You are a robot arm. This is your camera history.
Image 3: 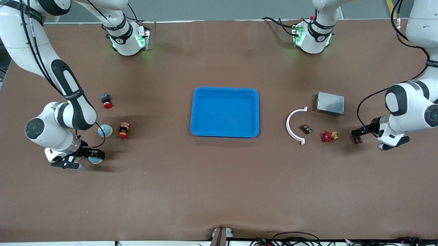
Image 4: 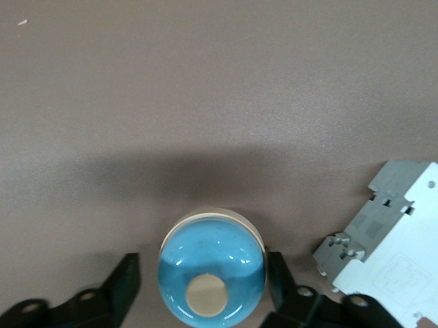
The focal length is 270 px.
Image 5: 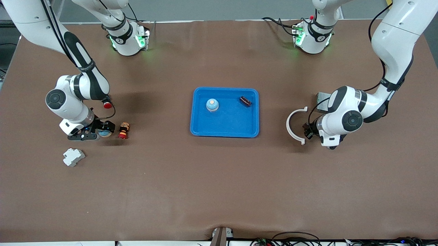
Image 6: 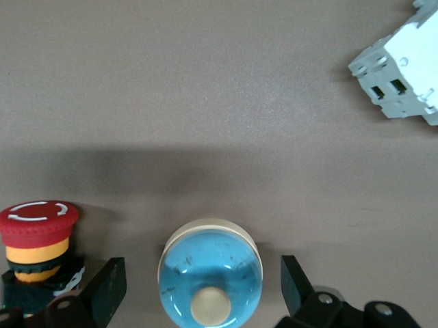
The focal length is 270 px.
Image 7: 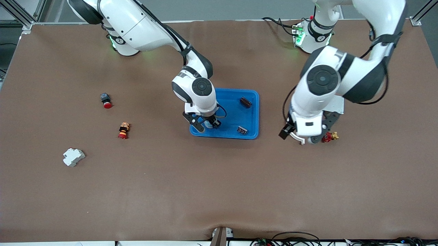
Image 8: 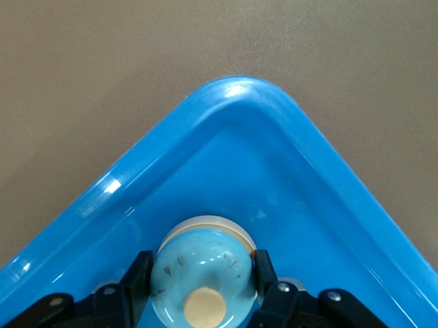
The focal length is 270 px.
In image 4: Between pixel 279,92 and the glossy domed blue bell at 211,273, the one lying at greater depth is pixel 279,92.
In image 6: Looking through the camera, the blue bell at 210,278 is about 13 cm away.
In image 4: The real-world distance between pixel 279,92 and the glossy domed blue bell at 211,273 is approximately 11 cm.
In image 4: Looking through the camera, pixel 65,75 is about 16 cm away.
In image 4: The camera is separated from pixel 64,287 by 17 cm.
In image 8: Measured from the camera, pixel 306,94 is 16 cm away.
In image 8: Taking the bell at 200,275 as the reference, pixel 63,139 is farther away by 4 cm.
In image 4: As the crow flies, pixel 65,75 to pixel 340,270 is 19 cm.
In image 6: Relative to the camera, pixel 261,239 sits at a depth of 17 cm.
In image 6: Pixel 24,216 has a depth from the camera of 14 cm.
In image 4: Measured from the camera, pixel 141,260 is 16 cm away.
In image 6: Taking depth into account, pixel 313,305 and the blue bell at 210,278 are 5 cm apart.
